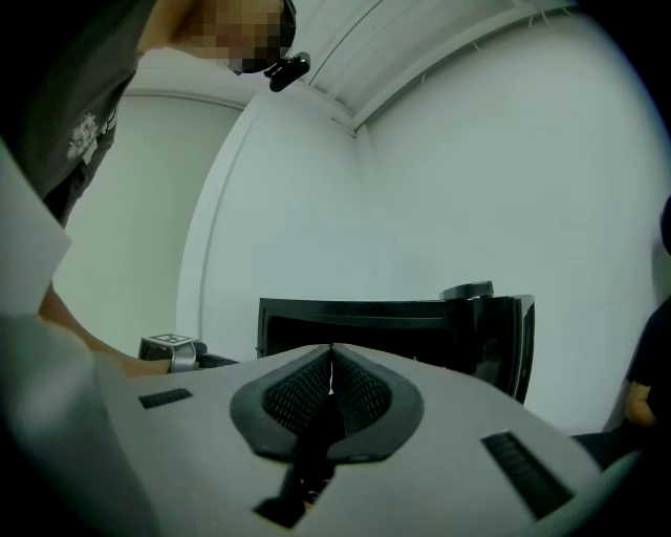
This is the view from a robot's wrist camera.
point (x=379, y=359) or point (x=331, y=257) nearer to camera
Use a full sentence.
Of point (x=379, y=359) and point (x=331, y=257), the camera is closer to point (x=379, y=359).
depth of point (x=438, y=218)
Roughly is fine. Use a full sentence.
Seen from the camera, point (x=438, y=218) lies at a depth of 0.76 m.
For this image, determine the depth of point (x=382, y=157). Roughly is fine. Use a full sentence.
From where the picture was taken, point (x=382, y=157) is about 1.10 m away.
What distance separates point (x=395, y=129) from the camera? Roughly is fine. Use a full sentence.
As far as I can tell, point (x=395, y=129) is 1.01 m from the camera.
